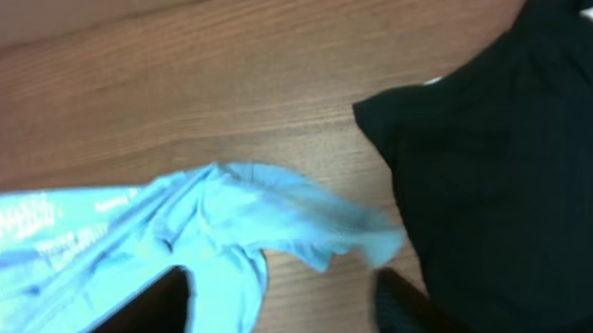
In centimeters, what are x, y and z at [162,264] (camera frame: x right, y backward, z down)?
(-14.0, -37.3, 10.2)

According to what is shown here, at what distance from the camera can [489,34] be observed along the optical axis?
0.359 metres

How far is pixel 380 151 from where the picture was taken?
1.160 ft

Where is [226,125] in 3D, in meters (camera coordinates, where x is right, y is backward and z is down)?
(-0.074, -0.379, -0.044)

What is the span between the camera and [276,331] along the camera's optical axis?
1.170 feet

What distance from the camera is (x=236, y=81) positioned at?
15.03 inches

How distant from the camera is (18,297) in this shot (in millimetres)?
385

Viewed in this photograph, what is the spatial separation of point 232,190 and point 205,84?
0.121 metres

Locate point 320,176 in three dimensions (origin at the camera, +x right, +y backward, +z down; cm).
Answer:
(2.4, -36.4, 1.0)

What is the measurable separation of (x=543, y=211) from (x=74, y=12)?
498 millimetres

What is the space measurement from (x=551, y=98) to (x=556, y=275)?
15.2cm

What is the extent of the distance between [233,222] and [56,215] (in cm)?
20.7

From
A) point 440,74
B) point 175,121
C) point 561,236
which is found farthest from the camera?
point 175,121

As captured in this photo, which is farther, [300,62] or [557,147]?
[300,62]

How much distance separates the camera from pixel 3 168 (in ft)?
1.314

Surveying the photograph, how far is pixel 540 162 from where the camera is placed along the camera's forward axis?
0.320m

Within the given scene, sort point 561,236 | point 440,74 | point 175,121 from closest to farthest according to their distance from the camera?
point 561,236 < point 440,74 < point 175,121

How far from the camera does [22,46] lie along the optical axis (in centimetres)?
41.1

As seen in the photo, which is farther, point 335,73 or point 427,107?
point 335,73

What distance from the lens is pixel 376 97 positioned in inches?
13.87

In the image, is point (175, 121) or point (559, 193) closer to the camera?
point (559, 193)

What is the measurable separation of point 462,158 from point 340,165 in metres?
0.111

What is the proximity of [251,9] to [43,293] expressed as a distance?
0.388m
